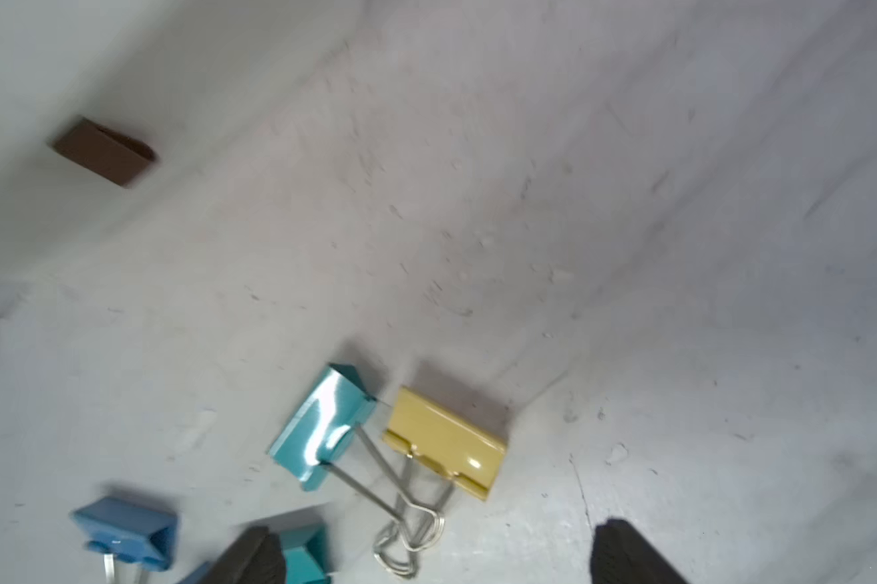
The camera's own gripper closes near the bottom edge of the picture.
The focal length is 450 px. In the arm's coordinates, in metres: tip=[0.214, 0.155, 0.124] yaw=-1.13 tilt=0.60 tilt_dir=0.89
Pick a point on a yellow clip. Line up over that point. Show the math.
Yellow clip: pixel (445, 441)
Where the gripper would land: (500, 439)
Offset right in the image ≈ -0.024 m
Offset up in the image ≈ -0.002 m
Image right, in the arm's axes = (cos(yaw), sin(yaw)) = (cos(-1.13), sin(-1.13)) = (0.427, -0.904)
Image up, in the arm's axes = (-sin(yaw), cos(yaw)) = (0.904, 0.427)
Move = offset right · image right + offset up · image up = -0.024 · (0.427, -0.904) + (-0.002) · (0.904, 0.427) = (-0.012, 0.021) m
Goal = tip + move = (0.214, 0.155) + (-0.012, 0.021) = (0.202, 0.176) m
Length of the move = √((-0.012)² + 0.021²) = 0.024 m
Lined up before the move (within 0.02 m)? 0.024 ≥ 0.02, so no
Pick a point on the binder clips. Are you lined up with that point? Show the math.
Binder clips: pixel (322, 428)
Where the gripper would land: (500, 439)
Offset right in the image ≈ -0.082 m
Offset up in the image ≈ 0.000 m
Image right, in the arm's axes = (cos(yaw), sin(yaw)) = (cos(-1.13), sin(-1.13)) = (0.427, -0.904)
Image up, in the arm's axes = (-sin(yaw), cos(yaw)) = (0.904, 0.427)
Move = offset right · image right + offset up · image up = -0.082 · (0.427, -0.904) + 0.000 · (0.904, 0.427) = (-0.035, 0.074) m
Goal = tip + move = (0.214, 0.155) + (-0.035, 0.074) = (0.179, 0.229) m
Length of the move = √((-0.035)² + 0.074²) = 0.082 m
Lined up (within 0.02 m)? 0.082 ≥ 0.02, so no
